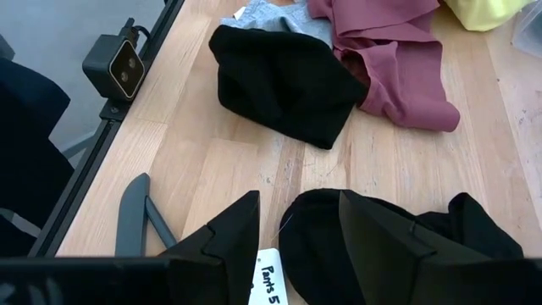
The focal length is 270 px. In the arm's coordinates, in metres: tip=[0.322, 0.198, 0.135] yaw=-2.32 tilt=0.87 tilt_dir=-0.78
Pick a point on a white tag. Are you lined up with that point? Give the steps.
White tag: pixel (270, 280)
Going straight down, the gripper lands at: (280, 251)
Gap right in the picture ≈ -0.006 m
Gap up in the picture ≈ -0.018 m
Picture right, in the arm's axes = (cos(yaw), sin(yaw)) = (cos(-2.32), sin(-2.32)) = (-0.681, -0.732)
Picture up, in the arm's axes = (-sin(yaw), cos(yaw)) = (0.732, -0.681)
Move = gap right * picture right + gap up * picture up = -0.006 * (-0.681, -0.732) + (-0.018) * (0.732, -0.681) = (-0.009, 0.017) m
Target = tip + move = (0.322, 0.198) + (-0.009, 0.017) = (0.313, 0.215) m
Length of the move = sqrt((-0.009)^2 + 0.017^2) = 0.019 m
Lined up (within 0.02 m)? 0.019 < 0.02, so yes
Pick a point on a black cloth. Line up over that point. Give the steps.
Black cloth: pixel (318, 241)
Going straight down, the gripper lands at: (280, 251)
Gap right in the picture ≈ 0.028 m
Gap up in the picture ≈ 0.005 m
Picture right, in the arm's axes = (cos(yaw), sin(yaw)) = (cos(-2.32), sin(-2.32)) = (-0.681, -0.732)
Picture up, in the arm's axes = (-sin(yaw), cos(yaw)) = (0.732, -0.681)
Move = gap right * picture right + gap up * picture up = 0.028 * (-0.681, -0.732) + 0.005 * (0.732, -0.681) = (-0.015, -0.024) m
Target = tip + move = (0.322, 0.198) + (-0.015, -0.024) = (0.307, 0.174) m
Length of the move = sqrt((-0.015)^2 + (-0.024)^2) = 0.028 m
Already lined up (within 0.02 m)? 0.028 >= 0.02, so no
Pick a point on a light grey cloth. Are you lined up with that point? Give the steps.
Light grey cloth: pixel (271, 17)
Going straight down, the gripper lands at: (280, 251)
Gap right in the picture ≈ -0.007 m
Gap up in the picture ≈ 0.230 m
Picture right, in the arm's axes = (cos(yaw), sin(yaw)) = (cos(-2.32), sin(-2.32)) = (-0.681, -0.732)
Picture up, in the arm's axes = (-sin(yaw), cos(yaw)) = (0.732, -0.681)
Move = gap right * picture right + gap up * picture up = -0.007 * (-0.681, -0.732) + 0.230 * (0.732, -0.681) = (0.173, -0.152) m
Target = tip + move = (0.322, 0.198) + (0.173, -0.152) = (0.495, 0.046) m
Length of the move = sqrt(0.173^2 + (-0.152)^2) = 0.230 m
Lined up (within 0.02 m)? 0.230 >= 0.02, so no
